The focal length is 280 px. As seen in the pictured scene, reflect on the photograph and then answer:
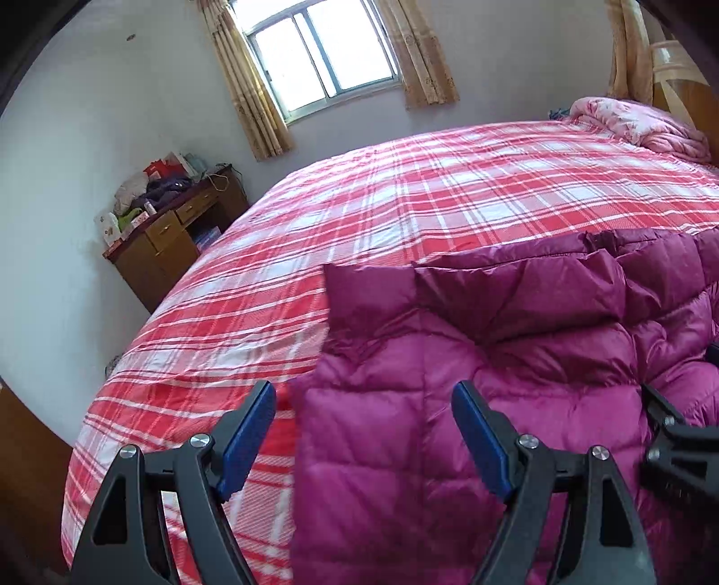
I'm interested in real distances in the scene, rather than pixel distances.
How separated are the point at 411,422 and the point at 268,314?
252 millimetres

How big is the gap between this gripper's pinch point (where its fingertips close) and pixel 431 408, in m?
0.038

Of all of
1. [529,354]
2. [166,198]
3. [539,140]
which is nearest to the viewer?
[529,354]

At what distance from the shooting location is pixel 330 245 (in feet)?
1.380

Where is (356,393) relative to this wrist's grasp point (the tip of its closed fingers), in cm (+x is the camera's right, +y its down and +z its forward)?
(-0.3, 1.3, 2.3)

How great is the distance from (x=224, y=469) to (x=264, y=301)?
1.046ft

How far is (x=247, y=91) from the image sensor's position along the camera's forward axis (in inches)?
58.70

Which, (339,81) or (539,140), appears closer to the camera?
(539,140)

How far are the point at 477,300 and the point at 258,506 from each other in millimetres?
206

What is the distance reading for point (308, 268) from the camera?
0.387 metres

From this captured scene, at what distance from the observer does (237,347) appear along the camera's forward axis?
0.301 meters

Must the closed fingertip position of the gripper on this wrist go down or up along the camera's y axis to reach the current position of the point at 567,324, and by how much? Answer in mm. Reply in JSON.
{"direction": "up", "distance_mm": 26}

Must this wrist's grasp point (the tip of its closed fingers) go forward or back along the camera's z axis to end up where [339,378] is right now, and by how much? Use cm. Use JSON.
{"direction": "forward", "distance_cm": 3.2}

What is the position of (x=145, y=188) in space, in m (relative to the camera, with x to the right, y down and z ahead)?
(-1.603, -0.899, 1.425)

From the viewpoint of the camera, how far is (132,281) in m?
1.485

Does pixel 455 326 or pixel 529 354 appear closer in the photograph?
pixel 529 354

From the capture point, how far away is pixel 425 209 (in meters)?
0.400

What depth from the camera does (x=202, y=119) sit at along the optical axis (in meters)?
1.700

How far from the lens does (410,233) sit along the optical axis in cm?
35.6

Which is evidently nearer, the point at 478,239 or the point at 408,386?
the point at 408,386

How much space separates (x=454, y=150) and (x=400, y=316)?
71.7 cm

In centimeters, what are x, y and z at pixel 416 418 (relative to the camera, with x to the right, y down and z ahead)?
(2.7, 5.4, 13.0)

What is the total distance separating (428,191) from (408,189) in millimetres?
49

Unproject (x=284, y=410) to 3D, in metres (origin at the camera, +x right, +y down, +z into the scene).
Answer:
(-0.065, 0.083, 0.214)

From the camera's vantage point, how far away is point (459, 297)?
0.165 metres

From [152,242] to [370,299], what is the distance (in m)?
1.719

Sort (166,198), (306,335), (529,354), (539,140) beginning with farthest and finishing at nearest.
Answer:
(166,198)
(539,140)
(306,335)
(529,354)
